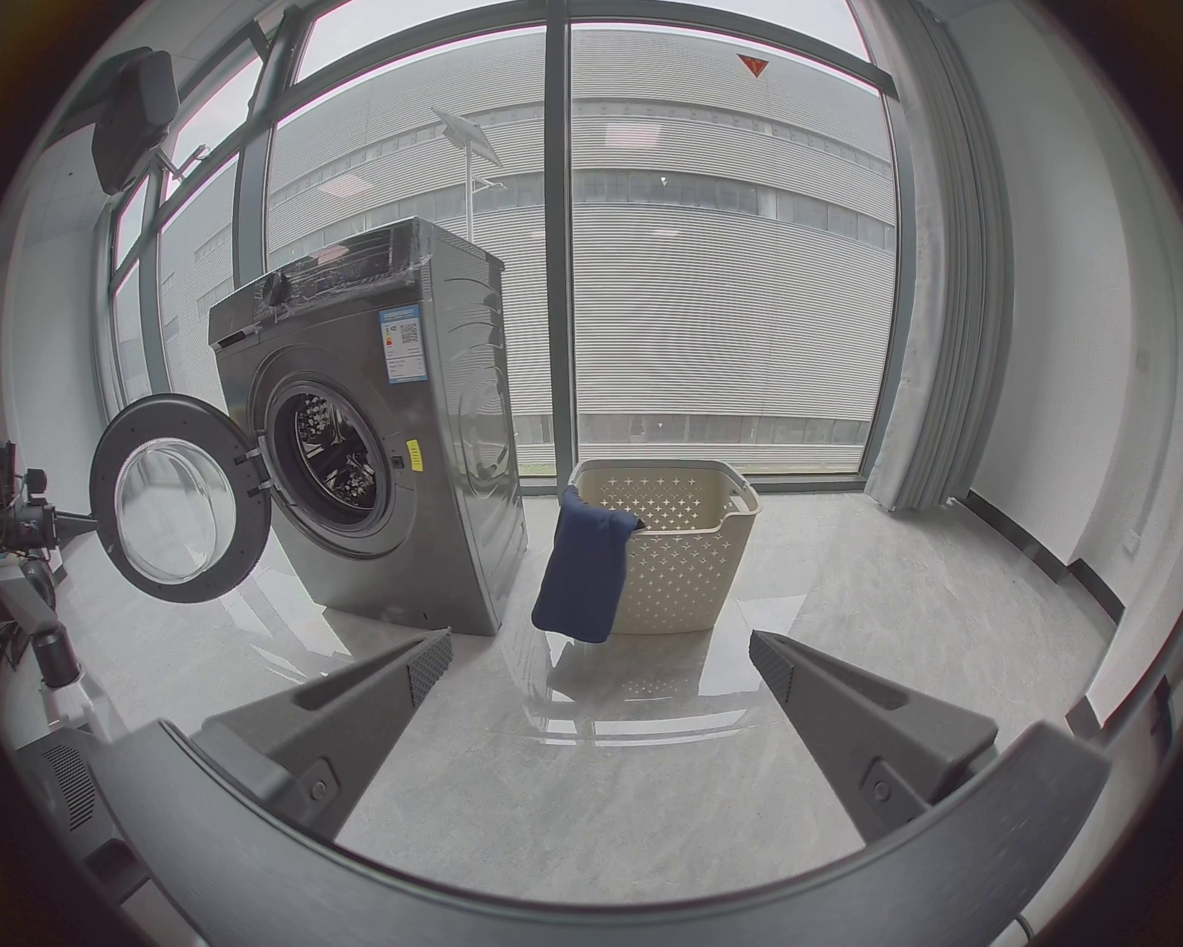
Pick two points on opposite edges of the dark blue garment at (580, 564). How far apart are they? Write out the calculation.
True span ≈ 14.1 cm
Opposite edges: (550, 556), (625, 578)
Span in the image = √((625 - 550)² + (578 - 556)²) = 78 px
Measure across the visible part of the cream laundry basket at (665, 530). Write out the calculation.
True span ≈ 41.3 cm
Opposite edges: (665, 460), (665, 632)
Span in the image = 632 - 460 = 172 px
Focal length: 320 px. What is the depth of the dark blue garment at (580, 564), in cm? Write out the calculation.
Depth = focal length · true span / span in the image = 320 · 14.1 / 78 = 57.8 cm
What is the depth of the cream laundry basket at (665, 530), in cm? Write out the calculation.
Depth = focal length · true span / span in the image = 320 · 41.3 / 172 = 76.8 cm
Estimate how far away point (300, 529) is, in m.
0.583
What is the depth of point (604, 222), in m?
0.950
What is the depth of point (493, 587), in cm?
68.5
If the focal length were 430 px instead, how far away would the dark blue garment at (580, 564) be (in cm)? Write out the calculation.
Depth = focal length · true span / span in the image = 430 · 14.1 / 78 = 77.7 cm
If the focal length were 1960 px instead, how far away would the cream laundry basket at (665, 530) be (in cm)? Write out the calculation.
Depth = focal length · true span / span in the image = 1960 · 41.3 / 172 = 470.6 cm
